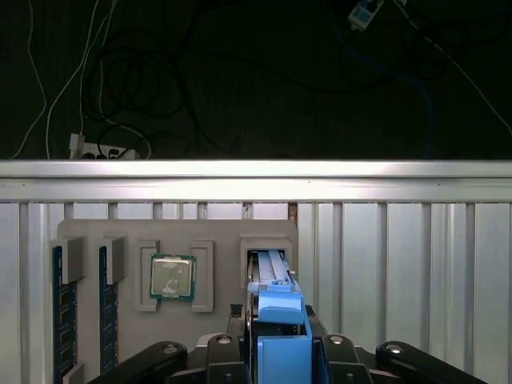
[request] How wide should I open the fingers to get around the processor chip seen at x=174, y=277?
A) 1.4 cm
B) 2.2 cm
C) 3.6 cm
[reply] C)
[request] Looking at this photo, is the disk seen at x=274, y=278 or the processor chip seen at x=174, y=277 farther from where the picture was taken?
A) the disk
B) the processor chip
[reply] B)
[request] How distant is the grey tray seen at x=217, y=232 from the processor chip seen at x=174, y=277?
A) 10.7 cm
B) 5.1 cm
[reply] B)
[request] So how far away from us is the grey tray seen at x=217, y=232 in this picture?
A) 27.1 cm
B) 15.2 cm
[reply] A)
